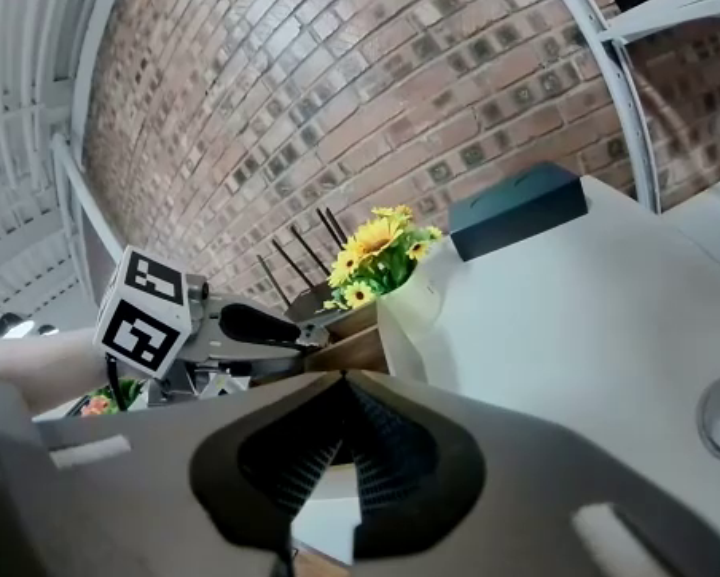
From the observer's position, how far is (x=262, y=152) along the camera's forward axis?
570mm

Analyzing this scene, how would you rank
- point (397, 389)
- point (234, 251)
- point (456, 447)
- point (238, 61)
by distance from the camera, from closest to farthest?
point (456, 447) → point (397, 389) → point (238, 61) → point (234, 251)

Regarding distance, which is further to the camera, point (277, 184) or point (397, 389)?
point (277, 184)

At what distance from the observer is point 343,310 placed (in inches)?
18.58

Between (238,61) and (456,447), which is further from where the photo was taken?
(238,61)

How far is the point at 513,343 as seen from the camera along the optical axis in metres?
0.249

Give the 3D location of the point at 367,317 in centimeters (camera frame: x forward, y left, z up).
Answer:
(28.8, -0.9, -3.5)

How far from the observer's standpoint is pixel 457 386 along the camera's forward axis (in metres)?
0.255

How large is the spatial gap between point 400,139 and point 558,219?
34.6cm

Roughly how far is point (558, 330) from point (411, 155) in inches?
16.94

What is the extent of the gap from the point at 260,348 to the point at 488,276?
1.102 feet

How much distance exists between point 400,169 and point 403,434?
0.534 m

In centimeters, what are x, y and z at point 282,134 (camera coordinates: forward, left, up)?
(52.4, 19.9, 39.2)

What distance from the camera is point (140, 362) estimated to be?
14.8 centimetres

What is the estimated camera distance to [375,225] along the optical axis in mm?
356

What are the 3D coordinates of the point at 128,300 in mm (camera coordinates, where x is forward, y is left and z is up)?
(125, 156, -13)

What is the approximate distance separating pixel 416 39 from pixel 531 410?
1.984ft

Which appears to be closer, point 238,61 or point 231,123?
point 238,61

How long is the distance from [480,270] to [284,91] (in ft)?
1.946

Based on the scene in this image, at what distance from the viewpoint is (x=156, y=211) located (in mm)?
895

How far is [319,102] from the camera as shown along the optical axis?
1.480 ft

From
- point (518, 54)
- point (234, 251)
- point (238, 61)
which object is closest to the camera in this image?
point (518, 54)

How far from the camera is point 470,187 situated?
469mm
